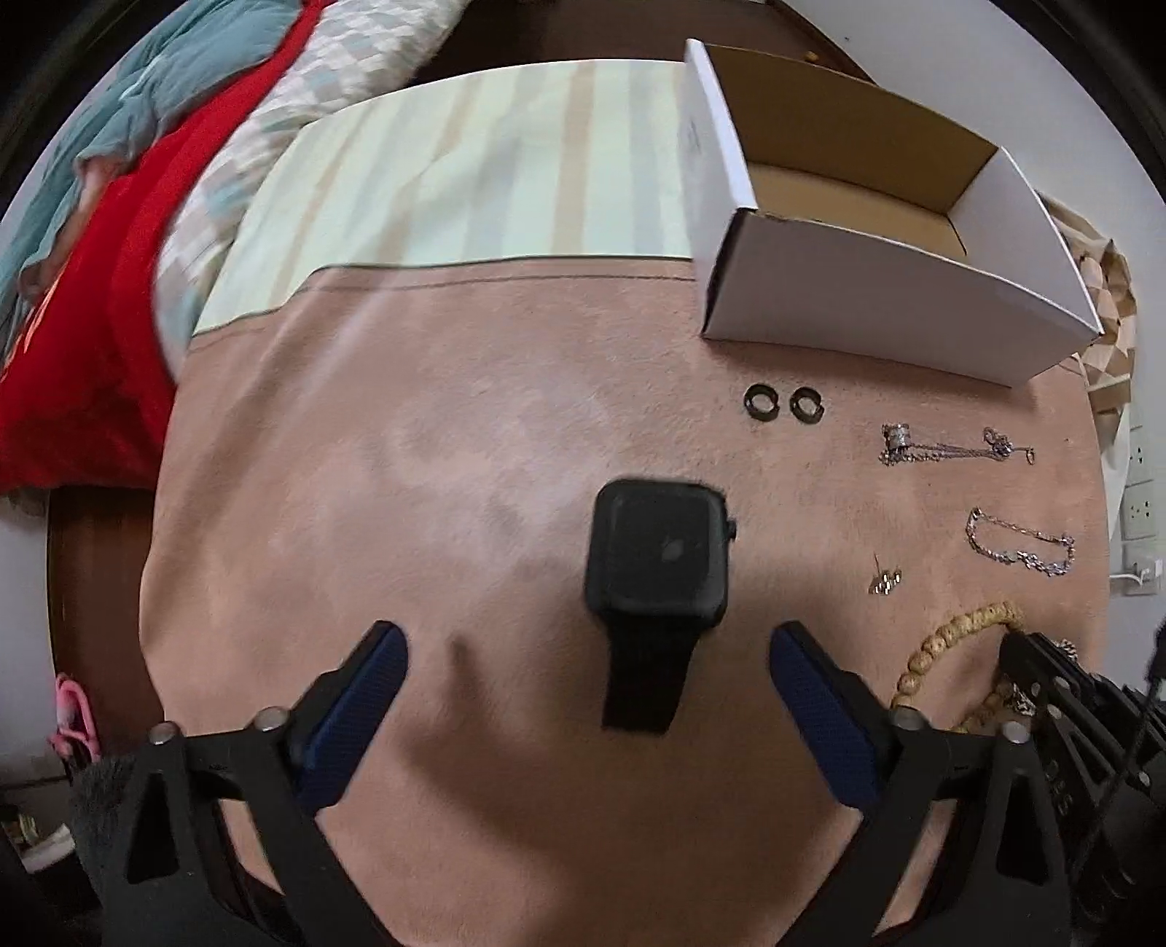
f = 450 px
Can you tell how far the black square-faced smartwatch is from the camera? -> 10.0 cm
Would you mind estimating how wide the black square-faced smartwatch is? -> 3.2 cm
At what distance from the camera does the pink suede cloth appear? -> 15.5 cm
